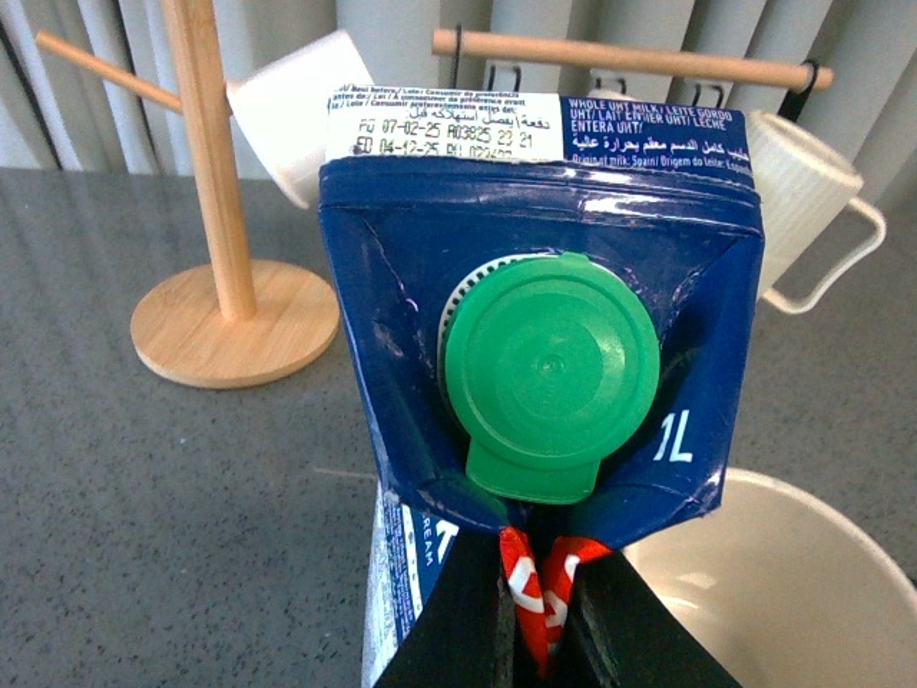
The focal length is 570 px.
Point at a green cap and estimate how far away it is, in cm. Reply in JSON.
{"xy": [552, 373], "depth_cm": 7.6}
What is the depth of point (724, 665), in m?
0.23
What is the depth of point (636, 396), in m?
0.08
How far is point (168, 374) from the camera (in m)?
0.33
